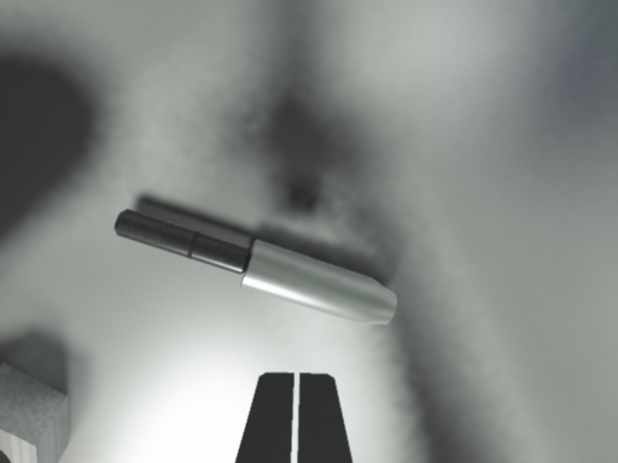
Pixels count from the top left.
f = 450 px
Operator: How far is the plug at (270, 270) from where the picture was taken? Give it in cm. Number only.
Robot: 9.9
Operator: Does the point at (605, 70) appear closer to the camera than the point at (232, 362) in this picture?
Robot: Yep
Operator: How much distance separates the camera from the point at (267, 369)? Give it in cm. Number only.
Robot: 12.4
